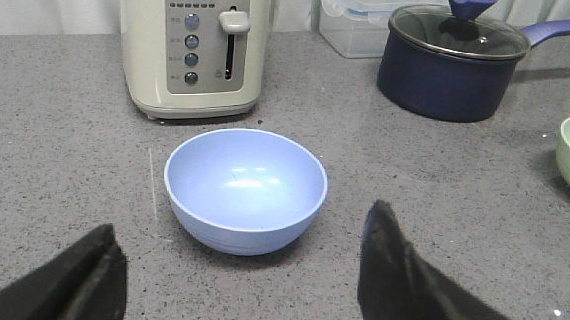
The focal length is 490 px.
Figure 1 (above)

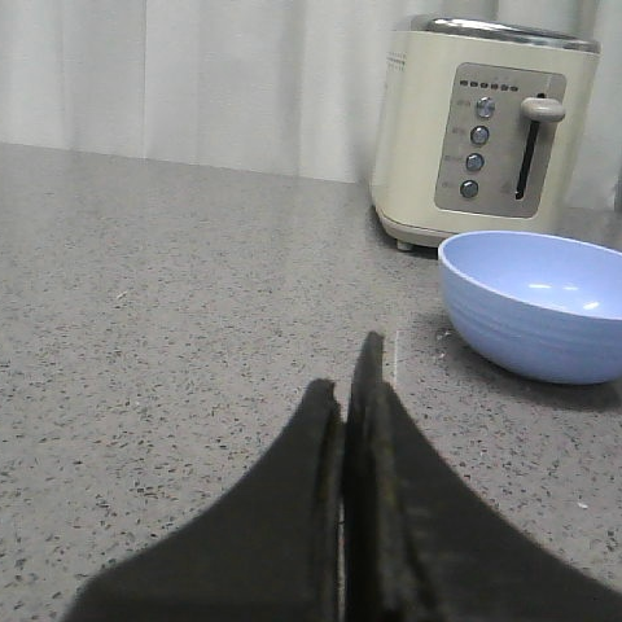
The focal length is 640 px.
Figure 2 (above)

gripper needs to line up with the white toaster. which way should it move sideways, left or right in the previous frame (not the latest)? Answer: Left.
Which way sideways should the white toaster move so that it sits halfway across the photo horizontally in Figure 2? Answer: Left.
